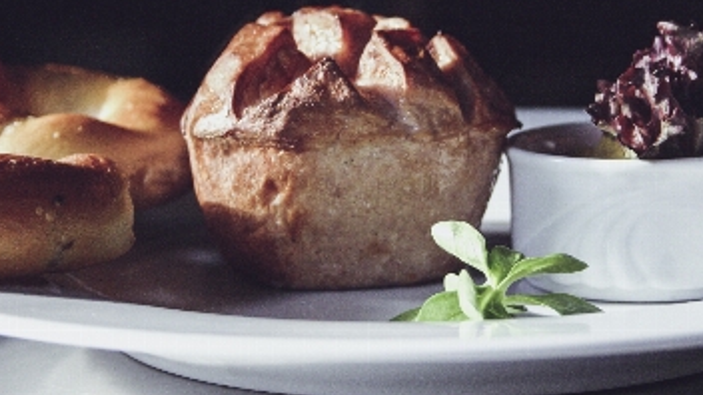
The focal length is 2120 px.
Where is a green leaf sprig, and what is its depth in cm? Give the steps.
Position in the image: (496, 280)
Edge pixels: (394, 318), (600, 310)
Apparent size = √((600 - 394)² + (318 - 310)²) = 206 px
Physical size ≈ 5.0 cm
Distance from the camera = focal length · physical size / apparent size = 2120 · 5.0 / 206 = 51.5 cm
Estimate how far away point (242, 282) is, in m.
0.604
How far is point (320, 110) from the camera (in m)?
0.569
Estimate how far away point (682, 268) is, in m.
0.565
